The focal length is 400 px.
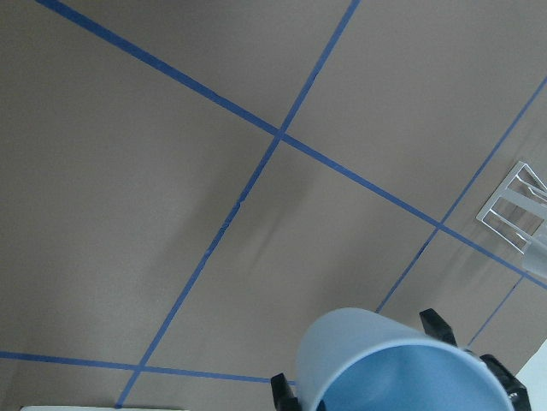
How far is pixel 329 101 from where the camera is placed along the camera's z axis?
513 mm

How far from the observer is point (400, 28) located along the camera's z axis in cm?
50.8

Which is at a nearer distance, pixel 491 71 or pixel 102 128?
pixel 102 128

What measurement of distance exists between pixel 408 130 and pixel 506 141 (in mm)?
234

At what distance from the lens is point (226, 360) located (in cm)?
64.9

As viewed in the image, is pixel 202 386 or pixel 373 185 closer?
pixel 373 185

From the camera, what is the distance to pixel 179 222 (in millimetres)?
501

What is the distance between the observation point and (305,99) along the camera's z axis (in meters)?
0.50

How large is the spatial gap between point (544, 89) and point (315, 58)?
1.513 ft

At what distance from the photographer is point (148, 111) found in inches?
16.75

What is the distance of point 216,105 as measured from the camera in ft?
1.49

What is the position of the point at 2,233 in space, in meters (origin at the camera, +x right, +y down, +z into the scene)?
(-0.286, 0.027, 0.419)

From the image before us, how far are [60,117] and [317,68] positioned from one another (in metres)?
0.29

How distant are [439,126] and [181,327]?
49.4 centimetres

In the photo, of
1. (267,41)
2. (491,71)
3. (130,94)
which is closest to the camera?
(130,94)

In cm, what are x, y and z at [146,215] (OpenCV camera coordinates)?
(-15.3, 0.9, 47.8)

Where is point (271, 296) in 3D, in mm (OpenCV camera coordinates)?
(-4, 140, 628)

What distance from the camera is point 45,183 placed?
1.359 feet

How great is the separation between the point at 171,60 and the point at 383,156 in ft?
1.10

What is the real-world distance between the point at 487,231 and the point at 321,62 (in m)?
0.54

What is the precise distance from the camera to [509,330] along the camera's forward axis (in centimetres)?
106.1

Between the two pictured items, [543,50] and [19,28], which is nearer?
[19,28]

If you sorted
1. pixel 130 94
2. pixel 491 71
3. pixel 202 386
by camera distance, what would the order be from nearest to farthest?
pixel 130 94, pixel 491 71, pixel 202 386
